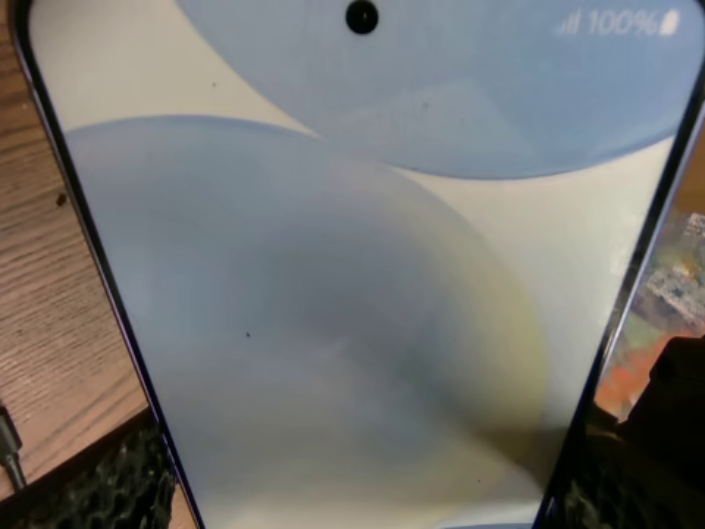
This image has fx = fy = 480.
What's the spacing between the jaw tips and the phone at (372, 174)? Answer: roughly 57 mm
